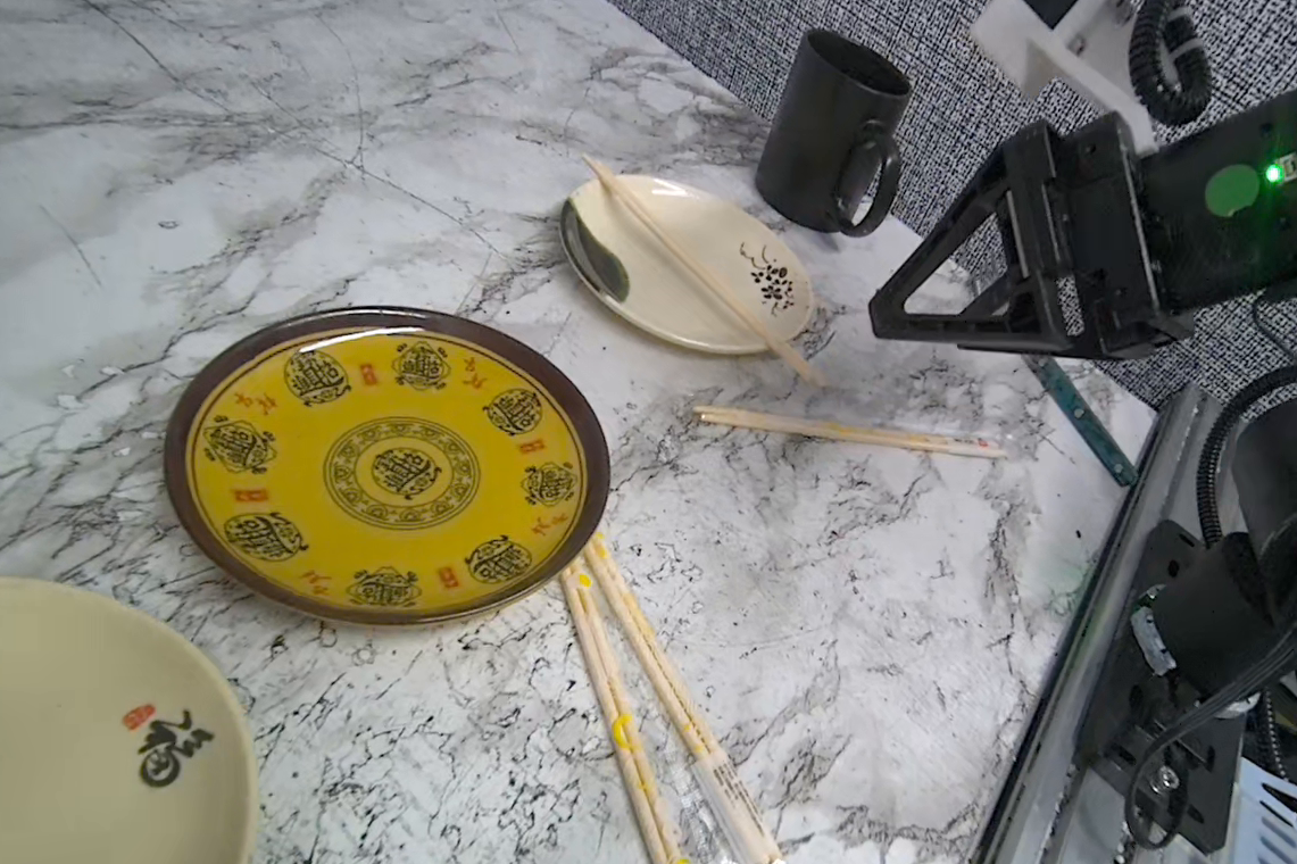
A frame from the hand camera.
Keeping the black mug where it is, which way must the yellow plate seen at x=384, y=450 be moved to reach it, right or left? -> Right
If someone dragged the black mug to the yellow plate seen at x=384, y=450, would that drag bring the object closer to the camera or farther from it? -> Closer
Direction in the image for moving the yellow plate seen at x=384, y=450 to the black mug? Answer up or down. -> Up
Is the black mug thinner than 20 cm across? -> Yes
